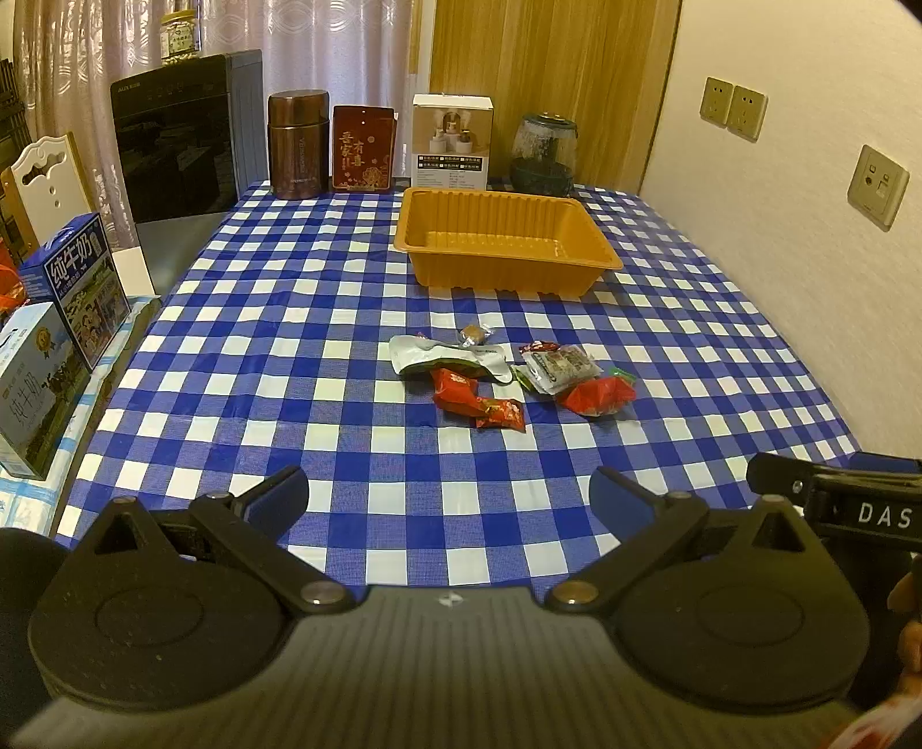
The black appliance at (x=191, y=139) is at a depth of 29 inches.
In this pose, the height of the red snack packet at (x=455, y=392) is 1 inch.
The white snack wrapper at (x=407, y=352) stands 1 inch high.
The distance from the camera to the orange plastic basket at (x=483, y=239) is 25 inches.
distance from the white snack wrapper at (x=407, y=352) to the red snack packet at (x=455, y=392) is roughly 3 inches
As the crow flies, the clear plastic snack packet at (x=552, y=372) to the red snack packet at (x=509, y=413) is 2 inches.
